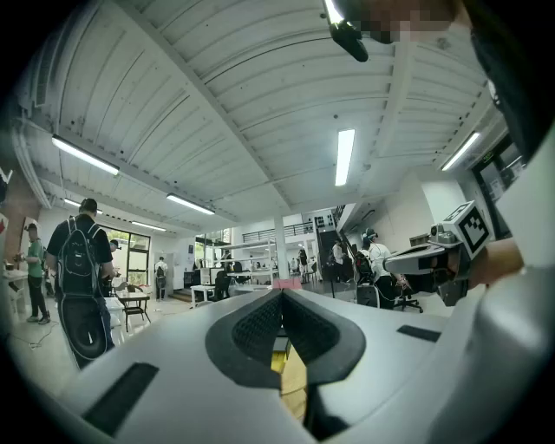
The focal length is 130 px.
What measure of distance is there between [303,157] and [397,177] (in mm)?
2607

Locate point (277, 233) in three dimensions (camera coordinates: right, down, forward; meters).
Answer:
(-0.077, 0.279, 3.785)

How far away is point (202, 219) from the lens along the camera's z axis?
4.19m

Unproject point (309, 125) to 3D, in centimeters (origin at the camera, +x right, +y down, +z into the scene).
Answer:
(37.9, -131.8, 148.6)

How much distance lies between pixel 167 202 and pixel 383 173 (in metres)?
5.39

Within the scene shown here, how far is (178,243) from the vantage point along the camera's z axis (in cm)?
467.7

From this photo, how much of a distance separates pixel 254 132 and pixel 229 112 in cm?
42.1

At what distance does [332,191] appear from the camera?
128.21 inches

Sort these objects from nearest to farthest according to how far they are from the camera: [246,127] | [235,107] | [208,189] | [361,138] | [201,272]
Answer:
[235,107] < [246,127] < [361,138] < [208,189] < [201,272]

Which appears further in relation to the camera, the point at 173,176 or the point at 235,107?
the point at 173,176

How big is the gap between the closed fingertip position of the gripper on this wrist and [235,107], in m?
1.81

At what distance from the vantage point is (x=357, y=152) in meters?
1.94

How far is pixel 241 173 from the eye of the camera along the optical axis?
2314 millimetres

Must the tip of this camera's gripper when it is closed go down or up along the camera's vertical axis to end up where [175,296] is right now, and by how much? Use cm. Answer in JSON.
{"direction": "down", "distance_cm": 268.9}

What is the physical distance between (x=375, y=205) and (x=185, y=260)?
26.138 feet

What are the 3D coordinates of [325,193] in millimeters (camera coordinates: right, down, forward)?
(1211, -818, 3383)

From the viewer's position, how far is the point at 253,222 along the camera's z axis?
163.85 inches

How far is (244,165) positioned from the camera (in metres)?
2.13

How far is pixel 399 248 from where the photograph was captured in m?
3.22

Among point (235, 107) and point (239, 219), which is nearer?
point (235, 107)

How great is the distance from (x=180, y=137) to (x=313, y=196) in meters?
3.13

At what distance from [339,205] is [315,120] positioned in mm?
2531

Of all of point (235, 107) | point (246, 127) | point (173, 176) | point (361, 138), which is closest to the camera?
point (235, 107)

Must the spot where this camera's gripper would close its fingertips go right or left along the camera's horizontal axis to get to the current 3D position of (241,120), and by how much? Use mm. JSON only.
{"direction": "left", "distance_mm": 489}

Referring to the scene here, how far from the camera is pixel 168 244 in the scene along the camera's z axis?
4311mm

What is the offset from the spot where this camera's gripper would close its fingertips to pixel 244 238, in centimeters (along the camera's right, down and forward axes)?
(-144.7, 54.6, 507.0)
